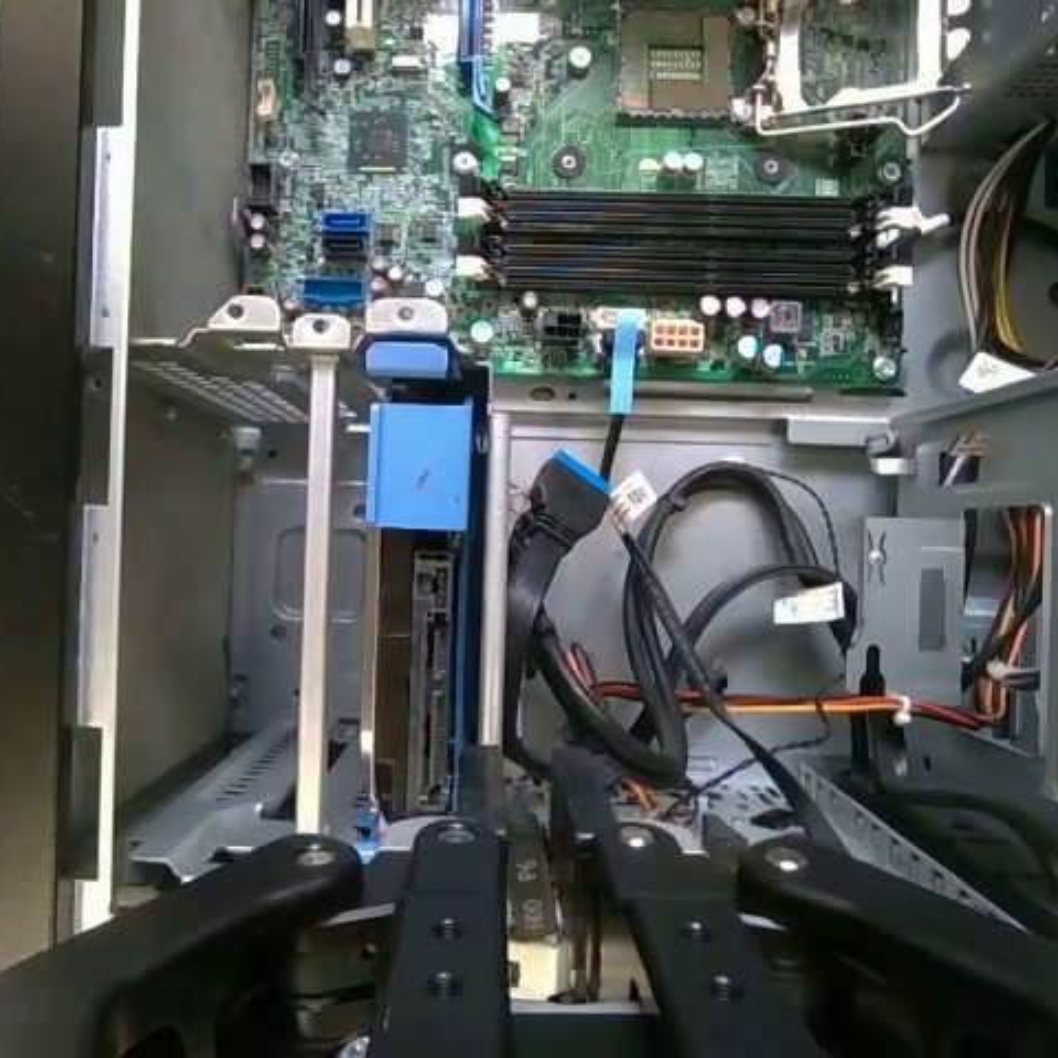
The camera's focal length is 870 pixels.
Operator: need width of the blue handle
Robot: 2.1 centimetres.
Operator: The disk @ (422, 664) to the blue handle @ (422, 463), how far?
Robot: 4.4 centimetres.
